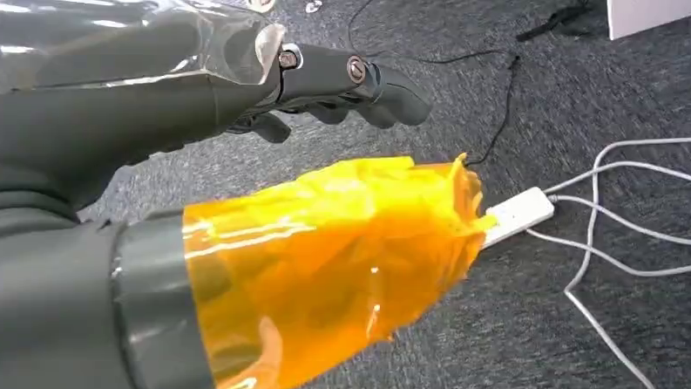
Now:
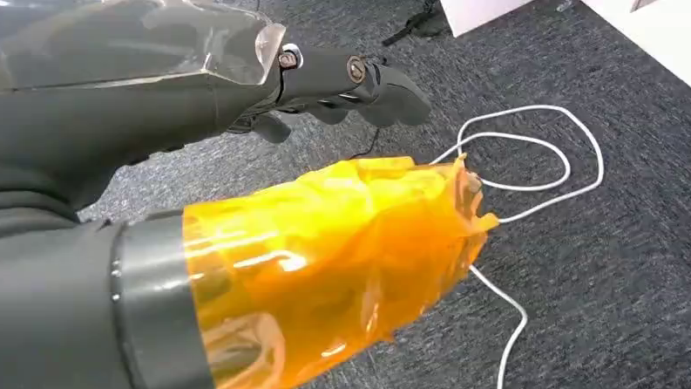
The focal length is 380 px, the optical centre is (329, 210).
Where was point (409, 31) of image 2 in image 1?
[553, 27]
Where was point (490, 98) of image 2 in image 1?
[647, 120]
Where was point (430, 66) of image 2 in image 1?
[572, 71]
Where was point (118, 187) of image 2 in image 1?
[213, 150]
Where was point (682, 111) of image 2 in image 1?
out of view
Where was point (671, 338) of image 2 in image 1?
out of view
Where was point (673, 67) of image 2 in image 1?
out of view
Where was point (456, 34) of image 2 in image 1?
[613, 36]
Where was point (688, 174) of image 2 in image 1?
out of view
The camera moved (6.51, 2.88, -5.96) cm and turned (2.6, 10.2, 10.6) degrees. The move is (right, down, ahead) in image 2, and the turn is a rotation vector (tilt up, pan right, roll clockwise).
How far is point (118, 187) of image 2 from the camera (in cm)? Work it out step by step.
In image 1: (213, 150)
Lens distortion: small
Without the rotation = (213, 150) rotated by (-2.6, -10.2, -10.6) degrees = (127, 194)
Disparity in x = 127 - 118 = 9 px, too small to triangulate
Estimated depth ≈ 120.2 cm
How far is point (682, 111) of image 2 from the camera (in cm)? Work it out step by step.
In image 1: out of view, so can't triangulate
Estimated depth ≈ 81.3 cm
